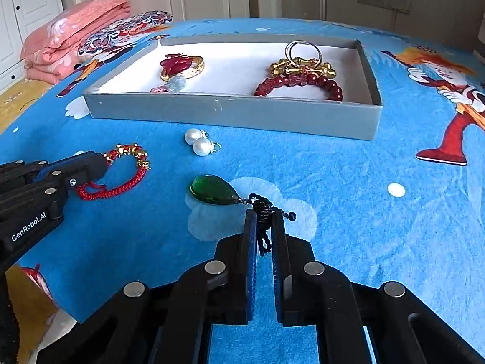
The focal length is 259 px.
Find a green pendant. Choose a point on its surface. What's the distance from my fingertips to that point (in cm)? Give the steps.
Where the fingertips would meet: at (265, 226), depth ≈ 12.9 cm
Green pendant: at (213, 190), depth ≈ 16.0 cm
Forward = object depth − fingertip depth = 16.0 − 12.9 = 3.1 cm
Right of the fingertips ≈ -3.2 cm
Down from the fingertips ≈ -1.4 cm
Distance = √(forward² + right² + down²) = √(3.1² + (-3.2)² + (-1.4)²) = 4.7 cm
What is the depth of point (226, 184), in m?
0.163
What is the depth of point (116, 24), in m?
0.807
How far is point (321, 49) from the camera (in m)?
0.312
